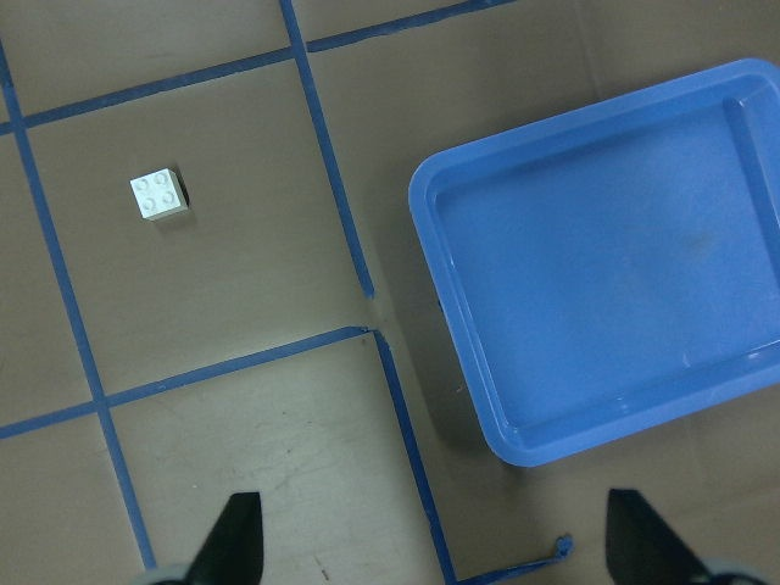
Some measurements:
How far across, left or right, is the tray seen at <600, 238> from the jaws?
[A] left by 16 cm [B] right by 16 cm
B
depth of the tray seen at <600, 238>
[A] 49 cm [B] 28 cm [C] 152 cm [D] 86 cm
A
